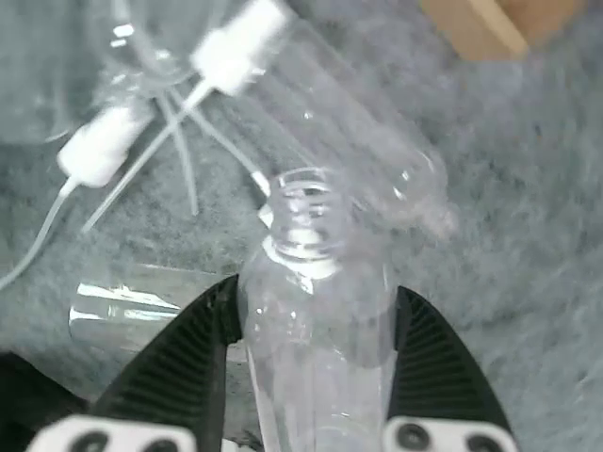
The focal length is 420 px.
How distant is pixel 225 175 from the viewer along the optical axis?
213mm

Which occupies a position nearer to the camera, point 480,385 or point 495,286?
point 480,385

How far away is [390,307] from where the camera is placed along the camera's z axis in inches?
4.79

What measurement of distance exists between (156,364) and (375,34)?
168mm

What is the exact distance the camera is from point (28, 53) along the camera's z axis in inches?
7.55

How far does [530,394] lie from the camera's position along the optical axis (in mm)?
263

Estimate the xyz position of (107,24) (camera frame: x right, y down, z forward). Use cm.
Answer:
(-9.0, -9.0, 19.0)

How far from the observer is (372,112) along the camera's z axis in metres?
0.206

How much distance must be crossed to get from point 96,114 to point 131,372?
0.504ft

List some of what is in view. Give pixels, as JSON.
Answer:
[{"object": "clear bottle", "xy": [316, 301]}]

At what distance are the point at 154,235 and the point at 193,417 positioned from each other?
6.09 inches

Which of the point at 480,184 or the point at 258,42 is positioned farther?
the point at 480,184

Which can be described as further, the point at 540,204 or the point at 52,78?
the point at 540,204

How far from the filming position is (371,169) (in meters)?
0.214

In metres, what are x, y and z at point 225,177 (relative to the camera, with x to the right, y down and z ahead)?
(-0.043, -0.025, 0.213)

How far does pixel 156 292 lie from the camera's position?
0.232 meters

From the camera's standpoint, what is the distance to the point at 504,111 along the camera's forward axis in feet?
0.682

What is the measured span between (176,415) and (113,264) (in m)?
0.165
